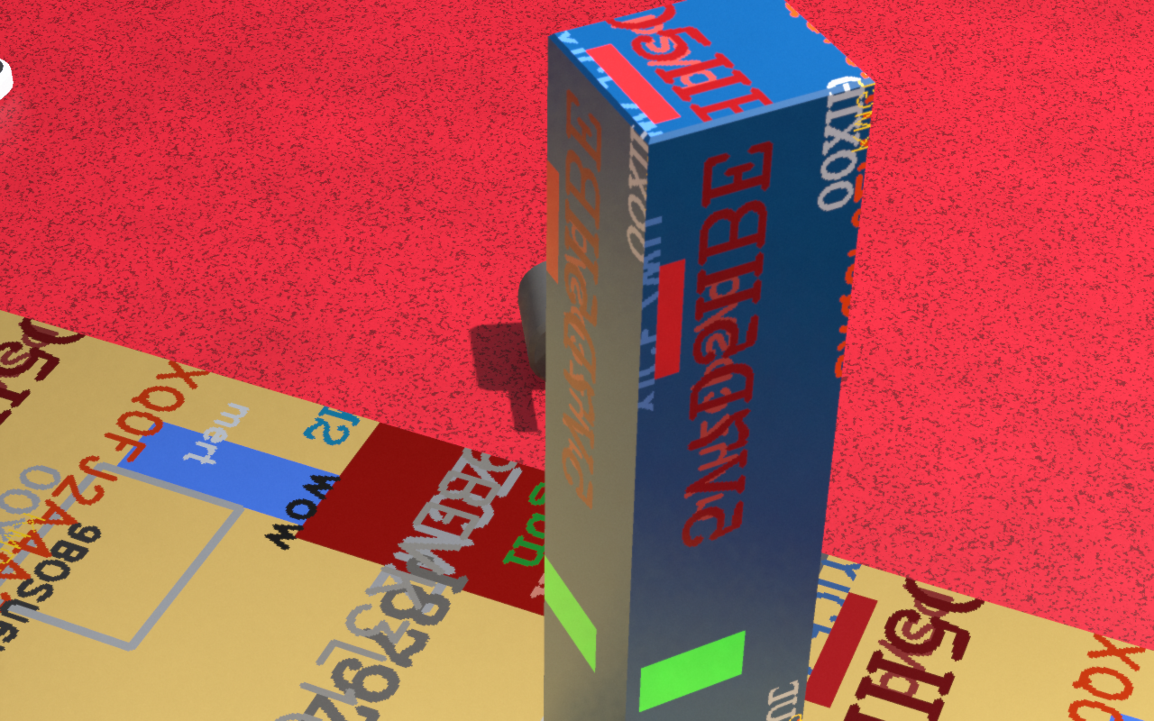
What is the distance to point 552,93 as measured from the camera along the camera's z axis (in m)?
0.385

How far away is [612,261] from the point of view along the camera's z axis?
0.382 meters

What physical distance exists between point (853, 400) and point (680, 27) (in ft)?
0.841

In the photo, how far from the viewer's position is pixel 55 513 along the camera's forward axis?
0.582m

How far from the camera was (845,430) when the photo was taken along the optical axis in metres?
0.612

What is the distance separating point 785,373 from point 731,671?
0.075 meters

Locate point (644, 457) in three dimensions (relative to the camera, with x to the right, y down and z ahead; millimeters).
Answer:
(12, 17, 398)

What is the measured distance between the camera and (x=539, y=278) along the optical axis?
2.046 ft

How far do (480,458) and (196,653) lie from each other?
97 mm

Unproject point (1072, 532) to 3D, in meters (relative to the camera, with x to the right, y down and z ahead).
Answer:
(0.127, 0.044, 0.582)

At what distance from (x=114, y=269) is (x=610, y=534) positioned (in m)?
0.288

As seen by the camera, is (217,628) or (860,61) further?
(860,61)

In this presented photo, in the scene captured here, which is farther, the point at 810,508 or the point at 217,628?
the point at 217,628

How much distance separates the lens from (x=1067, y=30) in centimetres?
77.4

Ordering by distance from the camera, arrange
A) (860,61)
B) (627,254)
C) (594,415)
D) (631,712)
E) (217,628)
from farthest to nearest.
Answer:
1. (860,61)
2. (217,628)
3. (631,712)
4. (594,415)
5. (627,254)

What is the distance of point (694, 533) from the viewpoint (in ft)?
1.367

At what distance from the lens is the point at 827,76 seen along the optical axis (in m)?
0.370

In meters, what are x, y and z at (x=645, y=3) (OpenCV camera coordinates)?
(0.024, -0.124, 0.784)

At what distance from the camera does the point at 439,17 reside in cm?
77.5

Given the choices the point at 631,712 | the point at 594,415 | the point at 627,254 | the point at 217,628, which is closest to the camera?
the point at 627,254

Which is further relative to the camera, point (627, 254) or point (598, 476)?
point (598, 476)

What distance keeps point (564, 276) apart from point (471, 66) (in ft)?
1.177

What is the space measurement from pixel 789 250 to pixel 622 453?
48 millimetres
